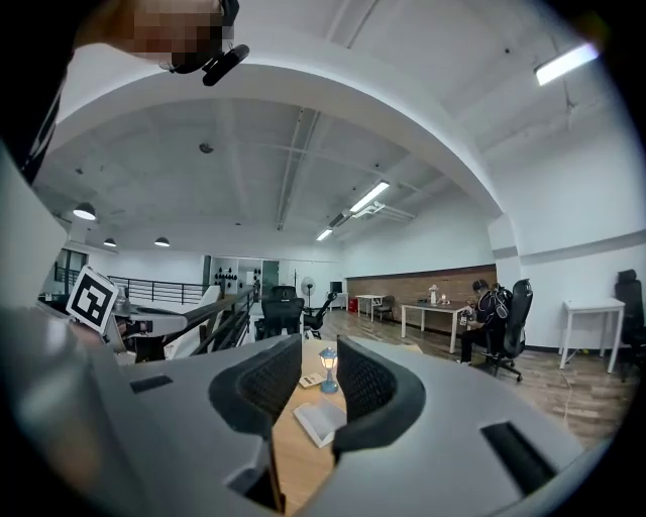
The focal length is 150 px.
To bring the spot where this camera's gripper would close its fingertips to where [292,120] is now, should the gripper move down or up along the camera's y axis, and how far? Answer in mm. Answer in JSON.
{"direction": "up", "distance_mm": 2053}

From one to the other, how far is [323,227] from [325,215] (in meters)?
1.004

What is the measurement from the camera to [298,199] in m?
3.798

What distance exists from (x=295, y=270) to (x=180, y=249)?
444.9cm

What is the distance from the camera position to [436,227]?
9.238 ft

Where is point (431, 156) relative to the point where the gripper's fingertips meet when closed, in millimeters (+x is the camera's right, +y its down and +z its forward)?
(845, -852, 778)

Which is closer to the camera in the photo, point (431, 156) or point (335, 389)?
point (335, 389)

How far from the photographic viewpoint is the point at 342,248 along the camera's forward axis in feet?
20.976

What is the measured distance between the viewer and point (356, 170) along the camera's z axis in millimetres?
2696

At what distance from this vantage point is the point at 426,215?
302.6 cm

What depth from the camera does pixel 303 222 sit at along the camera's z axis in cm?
529.9

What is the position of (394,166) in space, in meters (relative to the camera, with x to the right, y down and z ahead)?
(1.298, -1.694, 2.342)

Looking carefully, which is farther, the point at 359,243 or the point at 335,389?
the point at 359,243

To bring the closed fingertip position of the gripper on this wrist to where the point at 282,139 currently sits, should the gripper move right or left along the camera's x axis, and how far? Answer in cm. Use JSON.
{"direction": "left", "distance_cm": 63.5}

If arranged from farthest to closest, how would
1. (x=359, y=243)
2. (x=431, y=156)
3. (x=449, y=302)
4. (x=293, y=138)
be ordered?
(x=359, y=243) > (x=449, y=302) > (x=293, y=138) > (x=431, y=156)

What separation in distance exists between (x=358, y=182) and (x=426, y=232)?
1.903 meters

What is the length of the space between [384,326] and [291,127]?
4533mm

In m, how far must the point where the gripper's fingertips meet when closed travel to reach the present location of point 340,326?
4.023

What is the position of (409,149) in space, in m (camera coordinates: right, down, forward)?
(0.638, -0.806, 0.882)

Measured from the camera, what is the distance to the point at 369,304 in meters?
4.686

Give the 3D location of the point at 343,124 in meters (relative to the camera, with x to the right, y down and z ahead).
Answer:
(0.309, -1.931, 1.741)

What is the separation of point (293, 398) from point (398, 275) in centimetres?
402.8

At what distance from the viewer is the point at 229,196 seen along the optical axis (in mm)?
3526

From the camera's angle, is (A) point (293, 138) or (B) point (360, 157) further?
(B) point (360, 157)

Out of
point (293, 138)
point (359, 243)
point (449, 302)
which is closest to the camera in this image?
point (293, 138)

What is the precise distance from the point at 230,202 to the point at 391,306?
17.736 ft

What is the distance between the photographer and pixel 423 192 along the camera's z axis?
2.693 m
